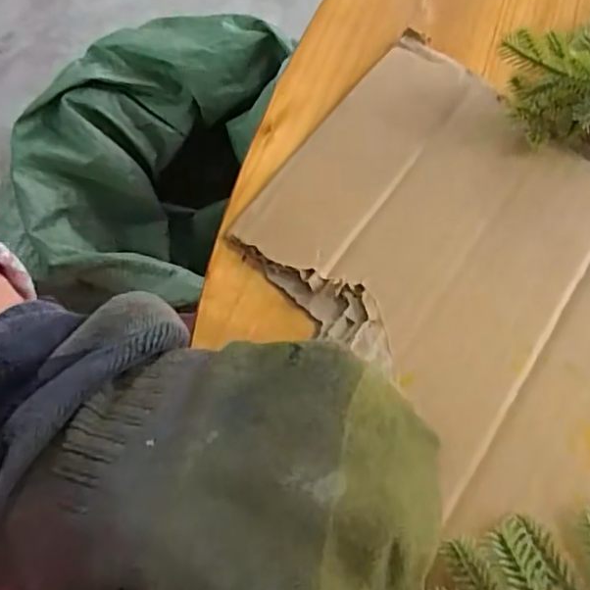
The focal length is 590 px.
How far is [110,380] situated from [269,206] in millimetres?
95

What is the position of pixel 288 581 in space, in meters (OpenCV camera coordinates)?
(0.000, 0.078, 0.181)

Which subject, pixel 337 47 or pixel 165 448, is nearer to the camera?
pixel 165 448

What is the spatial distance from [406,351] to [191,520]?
3.80 inches

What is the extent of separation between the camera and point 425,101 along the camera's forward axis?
0.888ft

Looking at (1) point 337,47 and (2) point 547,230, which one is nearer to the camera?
(2) point 547,230

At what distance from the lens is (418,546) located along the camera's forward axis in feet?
0.610

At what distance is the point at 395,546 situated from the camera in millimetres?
183

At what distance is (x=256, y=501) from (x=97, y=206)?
776 millimetres

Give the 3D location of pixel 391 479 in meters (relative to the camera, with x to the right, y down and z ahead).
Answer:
(0.031, 0.056, 0.190)

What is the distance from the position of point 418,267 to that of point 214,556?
12.6cm

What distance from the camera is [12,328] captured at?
0.780 ft

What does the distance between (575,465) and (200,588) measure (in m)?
0.130

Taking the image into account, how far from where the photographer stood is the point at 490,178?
252mm

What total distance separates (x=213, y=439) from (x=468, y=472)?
91 mm

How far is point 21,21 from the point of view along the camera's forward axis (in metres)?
1.324

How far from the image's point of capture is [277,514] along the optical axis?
0.604ft

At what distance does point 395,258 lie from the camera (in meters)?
0.243

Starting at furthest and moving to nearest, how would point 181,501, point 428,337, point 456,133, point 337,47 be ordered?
1. point 337,47
2. point 456,133
3. point 428,337
4. point 181,501

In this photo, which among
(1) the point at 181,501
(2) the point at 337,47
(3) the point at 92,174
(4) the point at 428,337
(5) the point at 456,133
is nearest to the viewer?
(1) the point at 181,501

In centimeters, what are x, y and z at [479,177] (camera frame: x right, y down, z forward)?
(8.4, -5.3, 25.2)

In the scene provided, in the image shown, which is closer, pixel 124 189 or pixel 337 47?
pixel 337 47

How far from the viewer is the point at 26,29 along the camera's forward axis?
1.296 meters
